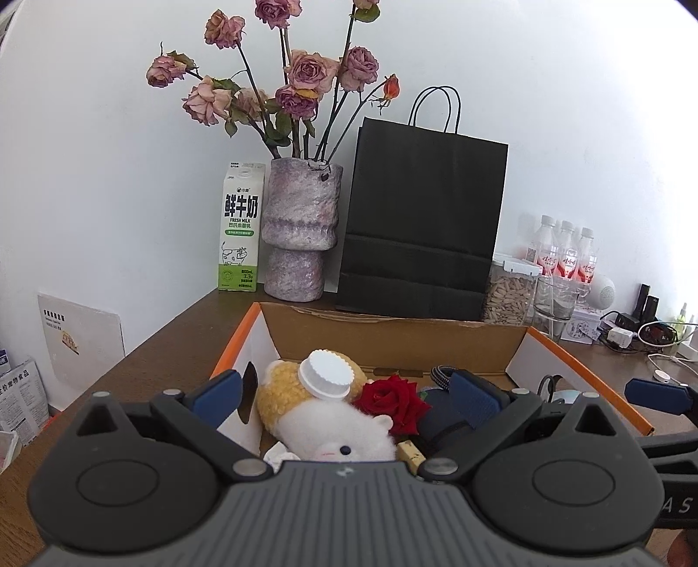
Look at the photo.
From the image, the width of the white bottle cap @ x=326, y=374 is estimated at 3.9 cm.
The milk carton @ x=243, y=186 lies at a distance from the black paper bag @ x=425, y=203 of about 31.0 cm.
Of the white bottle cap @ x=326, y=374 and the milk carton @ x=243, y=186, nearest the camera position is the white bottle cap.
